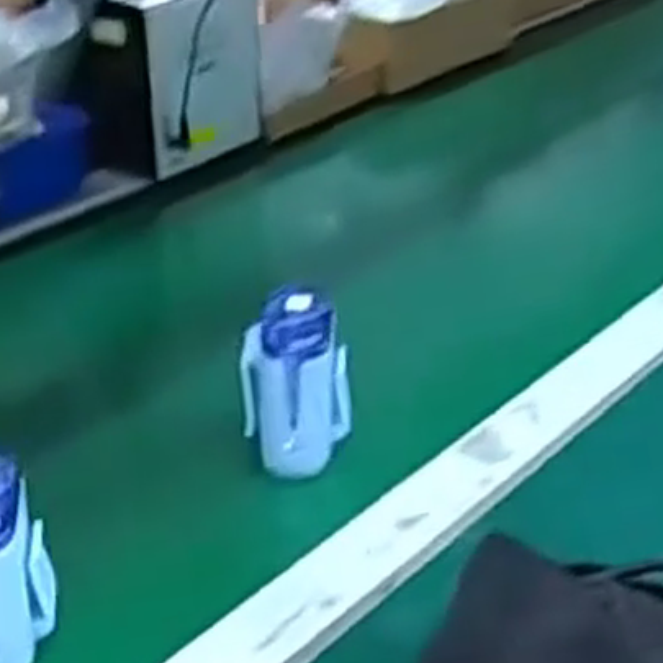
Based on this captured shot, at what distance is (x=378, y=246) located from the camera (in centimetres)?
127.2

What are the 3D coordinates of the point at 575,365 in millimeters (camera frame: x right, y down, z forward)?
(154, 22, 800)

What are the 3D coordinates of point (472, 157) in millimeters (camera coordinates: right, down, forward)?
(152, -187, 1369)

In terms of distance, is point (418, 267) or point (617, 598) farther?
point (418, 267)

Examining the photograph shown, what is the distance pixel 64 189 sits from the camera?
961mm

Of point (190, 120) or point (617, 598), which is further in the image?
point (190, 120)

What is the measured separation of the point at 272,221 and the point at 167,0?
247 millimetres

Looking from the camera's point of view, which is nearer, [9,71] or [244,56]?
[9,71]

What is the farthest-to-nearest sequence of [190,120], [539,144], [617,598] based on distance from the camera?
[539,144] → [190,120] → [617,598]

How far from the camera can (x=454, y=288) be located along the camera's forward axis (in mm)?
1366

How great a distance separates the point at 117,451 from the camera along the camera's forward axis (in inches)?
39.44

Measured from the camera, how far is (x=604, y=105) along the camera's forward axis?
1.534 meters

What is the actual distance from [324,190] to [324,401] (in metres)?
0.550

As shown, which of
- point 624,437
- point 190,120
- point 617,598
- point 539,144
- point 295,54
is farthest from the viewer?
point 539,144

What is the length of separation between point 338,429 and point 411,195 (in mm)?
660

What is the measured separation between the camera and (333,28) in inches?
43.84

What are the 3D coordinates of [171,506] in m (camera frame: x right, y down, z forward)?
(-0.130, 0.142, 1.021)

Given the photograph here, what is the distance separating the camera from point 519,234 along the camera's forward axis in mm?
1440

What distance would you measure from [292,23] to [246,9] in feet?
0.363

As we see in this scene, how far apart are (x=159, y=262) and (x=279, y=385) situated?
0.366 meters

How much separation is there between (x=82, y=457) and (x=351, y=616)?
46.3cm

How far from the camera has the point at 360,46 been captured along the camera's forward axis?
3.844ft

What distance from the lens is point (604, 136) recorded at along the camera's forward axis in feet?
5.046
